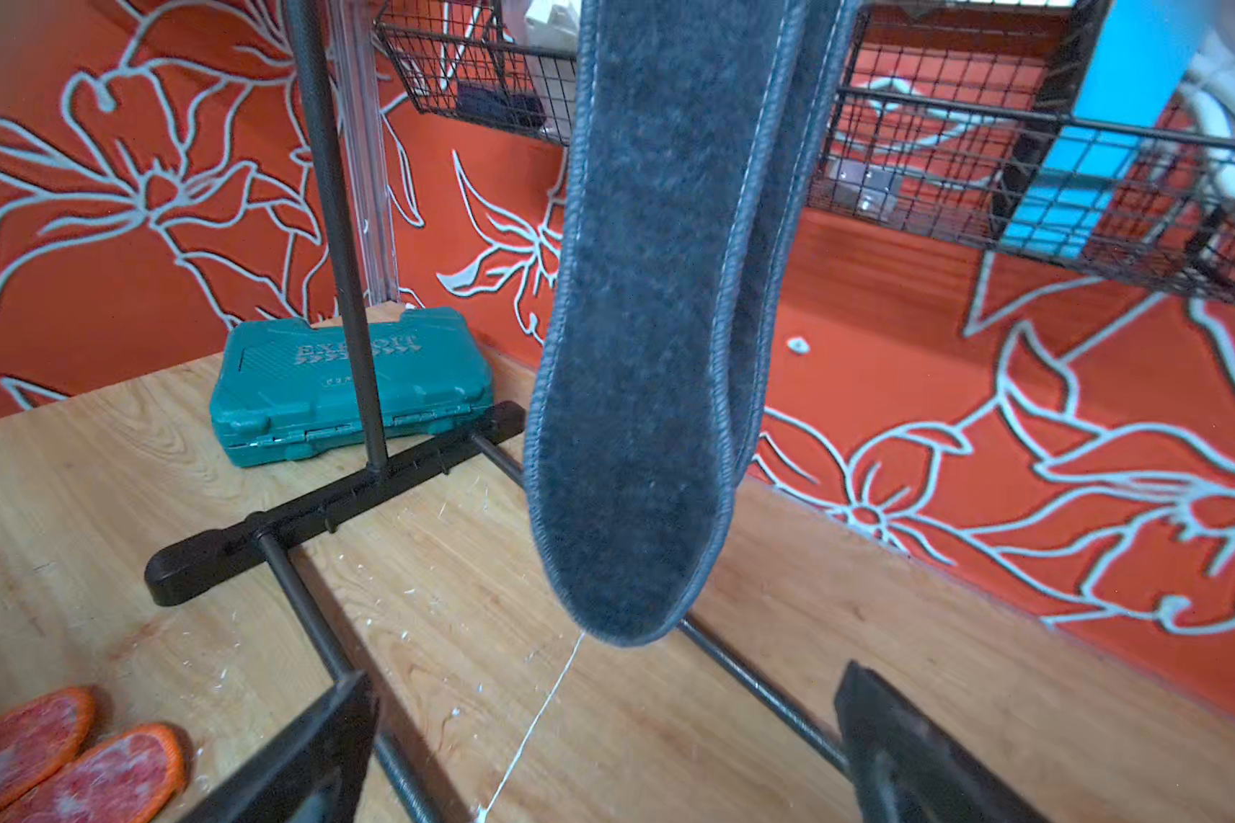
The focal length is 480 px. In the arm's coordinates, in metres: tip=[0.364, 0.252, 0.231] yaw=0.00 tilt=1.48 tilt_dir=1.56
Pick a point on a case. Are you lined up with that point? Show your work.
Case: at (282, 406)
Where the gripper would land if it went straight down: below the image
Error right in the image ≈ -0.270 m
Error up in the image ≈ 0.308 m
Image right, in the arm's axes = (cos(yaw), sin(yaw)) = (cos(0.00), sin(0.00)) = (1.000, 0.000)
Image up, in the arm's axes = (-sin(yaw), cos(yaw)) = (0.000, 1.000)
Move = error right × image right + error up × image up = -0.270 × (1.000, 0.000) + 0.308 × (0.000, 1.000) = (-0.270, 0.308) m
New position = tip + move = (0.364, 0.252) + (-0.270, 0.308) = (0.094, 0.560) m
Length of the move = √((-0.270)² + 0.308²) = 0.410 m
Lined up (within 0.02 m)? 0.410 ≥ 0.02, so no
